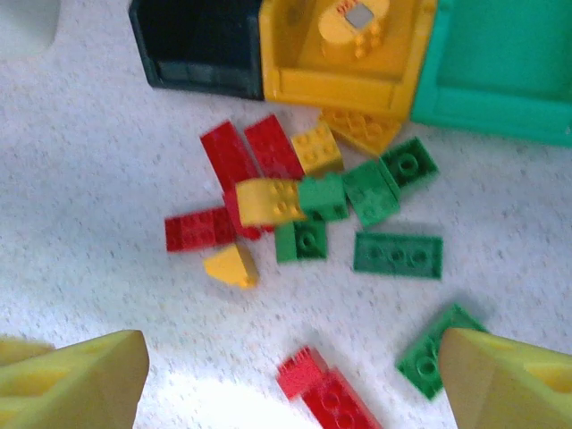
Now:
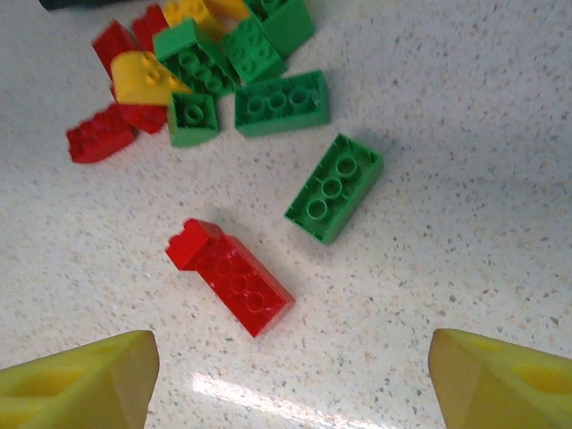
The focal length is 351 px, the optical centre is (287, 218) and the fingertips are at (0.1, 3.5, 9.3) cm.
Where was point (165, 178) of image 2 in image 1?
[262, 287]
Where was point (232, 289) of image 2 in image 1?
[337, 423]
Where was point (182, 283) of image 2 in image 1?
[273, 395]
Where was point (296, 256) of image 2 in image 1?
[391, 393]
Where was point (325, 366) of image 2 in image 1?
out of view
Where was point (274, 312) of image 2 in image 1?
out of view
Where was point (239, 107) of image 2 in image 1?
[358, 250]
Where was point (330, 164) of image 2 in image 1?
[443, 328]
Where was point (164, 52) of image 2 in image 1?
[309, 202]
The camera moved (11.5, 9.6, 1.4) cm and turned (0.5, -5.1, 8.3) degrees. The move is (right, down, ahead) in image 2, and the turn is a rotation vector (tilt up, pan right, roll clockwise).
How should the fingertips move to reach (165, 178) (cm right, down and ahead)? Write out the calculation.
In image 1: (262, 287)
Lens distortion: small
Without the rotation = (262, 287) rotated by (-0.5, 5.1, -8.3) degrees = (304, 291)
Parallax in x = 304 − 165 = 139 px
Pixels from centre = 304 − 287 = 17 px
Depth = (focal length × move right − pixels from centre × move ahead) / parallax = (351 × 11.5 − 17 × 1.4) / 139 = (4036.5 − 23.8) / 139 = 4012.7 / 139 = 28.9 cm
Right of the camera = (x − centre x) × depth / focal length = (165 − 287) × 28.9 / 351 = -10.0 cm
Down from the camera = (y − centre y) × depth / focal length = (178 − 218) × 28.9 / 351 = -3.3 cm
From the fingertips = (right, down, depth) − fingertips = (-10.0, -3.3, 28.9) − (0.1, 3.5, 9.3) = (-10.1, -6.8, 19.6) cm
If I closed now, would that point be between the fingertips? no
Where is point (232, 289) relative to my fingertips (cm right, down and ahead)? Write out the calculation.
In image 1: (337, 423)
Lens distortion: small
Without the rotation = (337, 423) rotated by (-0.5, 5.1, -8.3) degrees = (400, 420)
Parallax in x = 400 − 232 = 168 px
Pixels from centre = 400 − 287 = 113 px
Depth = (focal length × move right − pixels from centre × move ahead) / parallax = (351 × 11.5 − 113 × 1.4) / 168 = (4036.5 − 158.2) / 168 = 3878.3 / 168 = 23.1 cm
Right of the camera = (x − centre x) × depth / focal length = (232 − 287) × 23.1 / 351 = -3.6 cm
Down from the camera = (y − centre y) × depth / focal length = (289 − 218) × 23.1 / 351 = 4.7 cm
From the fingertips = (right, down, depth) − fingertips = (-3.6, 4.7, 23.1) − (0.1, 3.5, 9.3) = (-3.7, 1.2, 13.8) cm
If I closed now, would that point be between the fingertips? no
